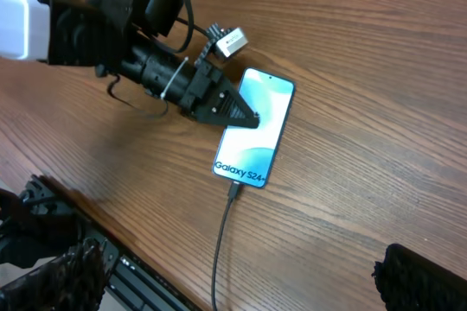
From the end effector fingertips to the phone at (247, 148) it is 30.6 cm.
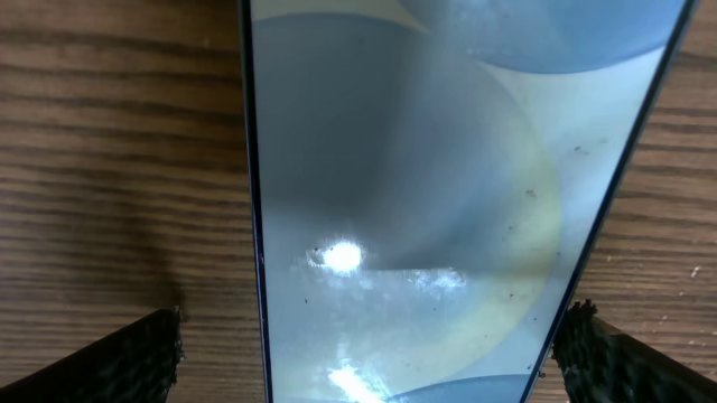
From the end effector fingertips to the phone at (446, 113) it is 5.9 cm.
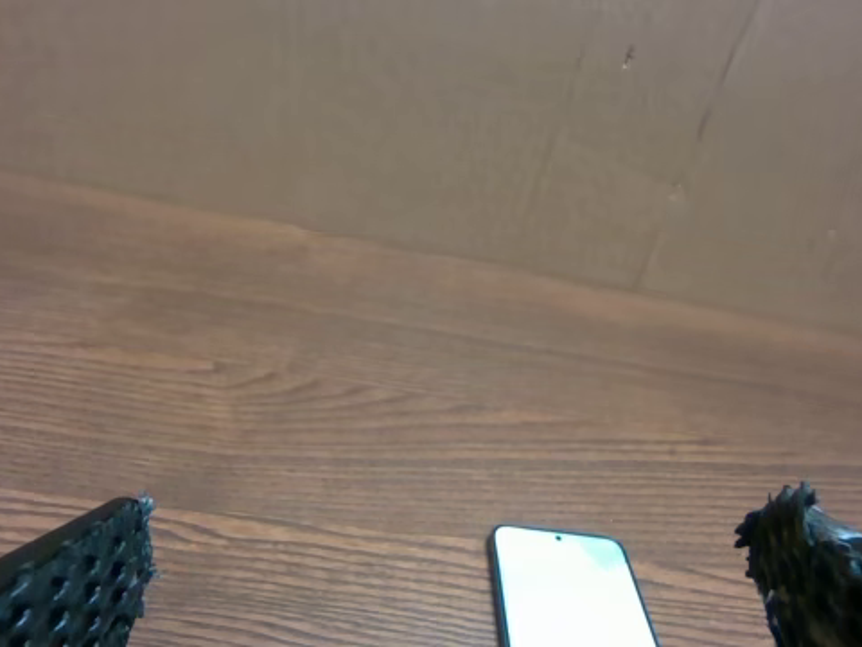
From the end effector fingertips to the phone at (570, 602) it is 23.0 cm.
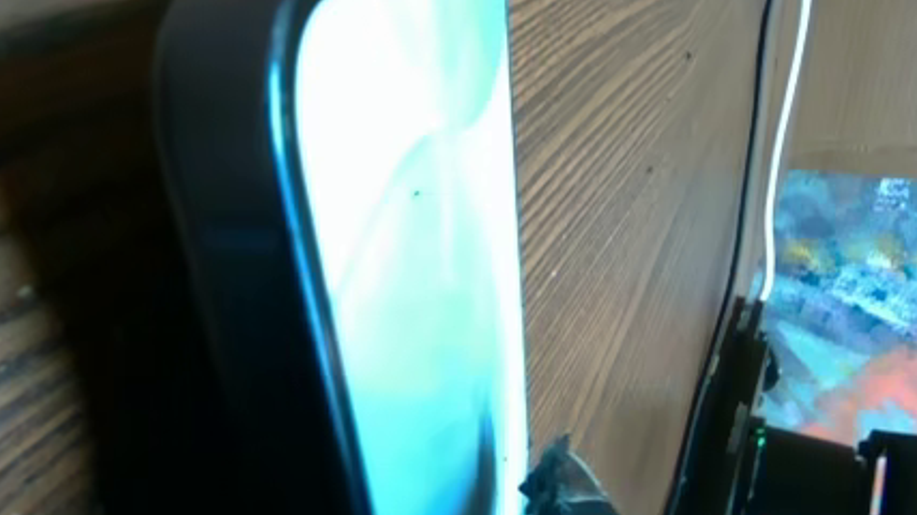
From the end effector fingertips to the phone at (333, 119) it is 6.2 cm.
